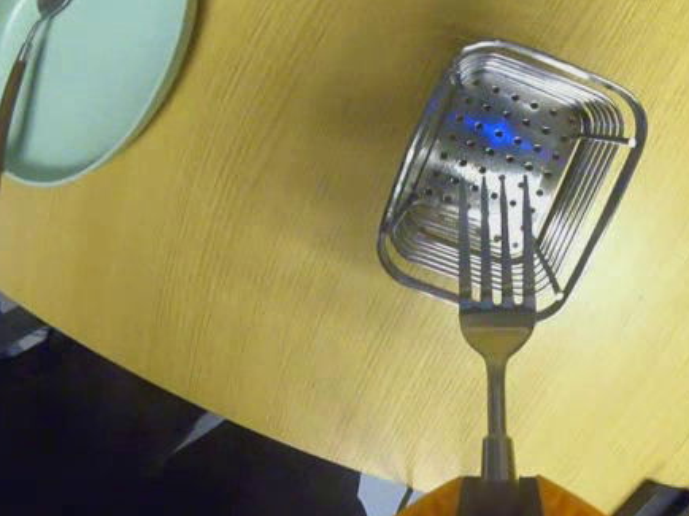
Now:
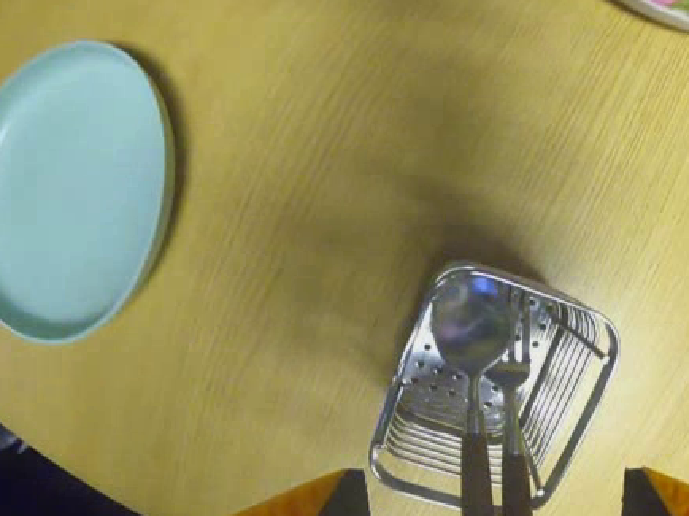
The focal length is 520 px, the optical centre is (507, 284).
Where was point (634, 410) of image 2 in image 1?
[650, 251]
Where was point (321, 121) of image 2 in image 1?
out of view
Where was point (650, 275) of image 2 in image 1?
[673, 105]
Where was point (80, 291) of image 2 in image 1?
[88, 127]
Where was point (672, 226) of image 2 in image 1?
out of view
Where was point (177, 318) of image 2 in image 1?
[185, 148]
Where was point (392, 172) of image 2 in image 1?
out of view
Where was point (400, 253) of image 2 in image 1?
[418, 70]
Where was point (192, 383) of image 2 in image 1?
[196, 214]
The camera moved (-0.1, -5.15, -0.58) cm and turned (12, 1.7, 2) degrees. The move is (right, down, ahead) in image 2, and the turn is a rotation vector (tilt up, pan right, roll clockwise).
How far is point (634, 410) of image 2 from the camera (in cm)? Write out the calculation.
In image 1: (650, 251)
Lens distortion: too large to triangulate
Depth ≈ 28.3 cm
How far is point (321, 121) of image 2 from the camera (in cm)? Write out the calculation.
In image 1: out of view, so can't triangulate
Depth ≈ 26.2 cm
